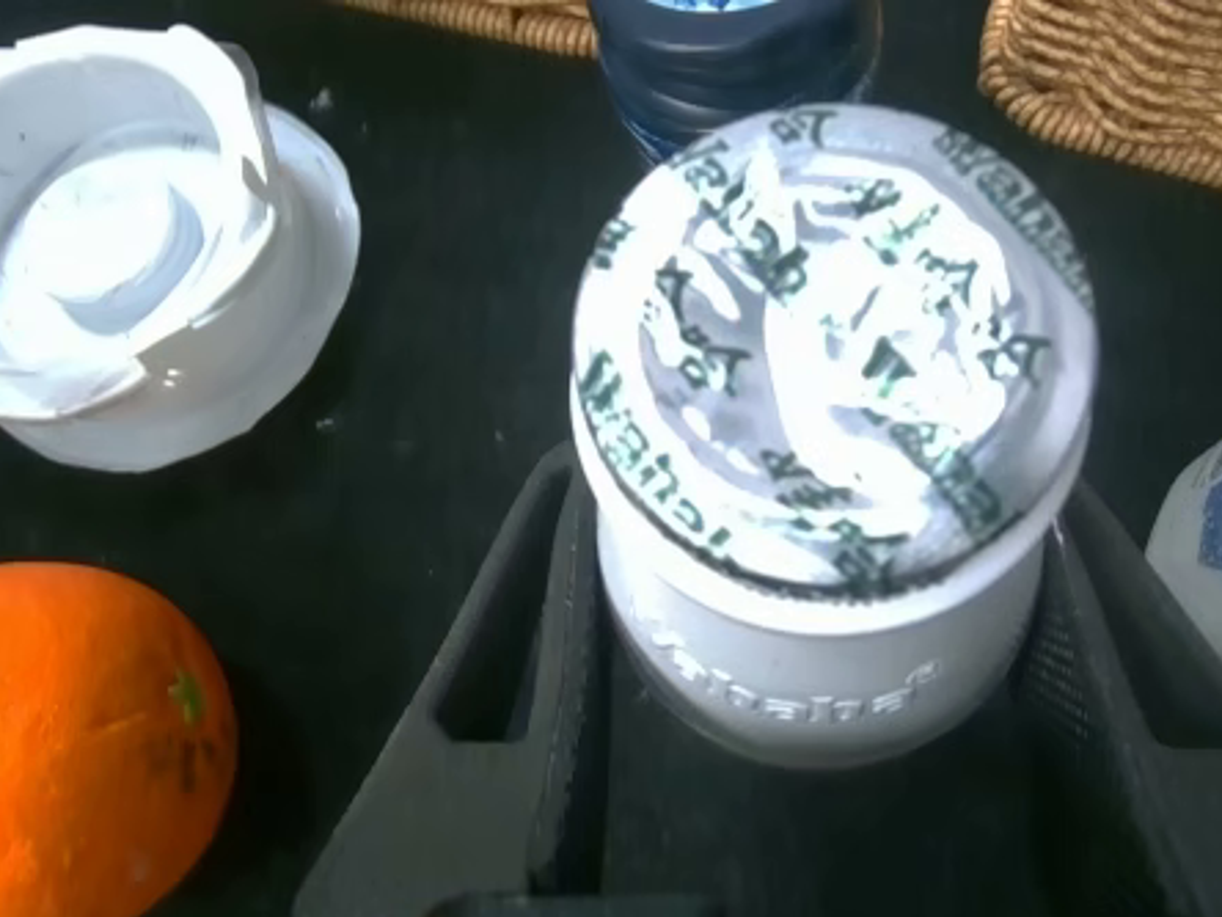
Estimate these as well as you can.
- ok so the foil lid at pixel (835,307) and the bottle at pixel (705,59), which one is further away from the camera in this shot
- The bottle
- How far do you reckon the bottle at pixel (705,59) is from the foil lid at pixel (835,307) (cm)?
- 6.3 cm
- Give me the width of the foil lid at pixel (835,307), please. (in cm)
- 5.0 cm
